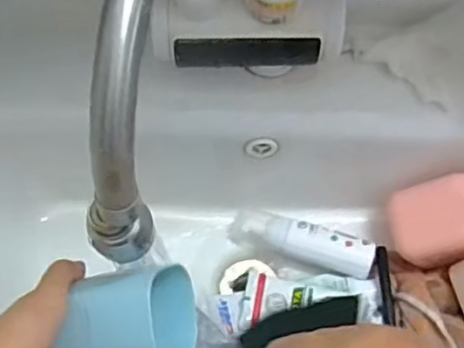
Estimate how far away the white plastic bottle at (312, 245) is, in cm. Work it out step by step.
Edges: (234, 220), (373, 264)
Actual span ≈ 13.8 cm
Span in the image = √((373 − 234)² + (264 − 220)²) = 146 px
Focal length ≈ 630 px
Distance = focal length × actual span / span in the image = 630 × 13.8 / 146 = 59.5 cm
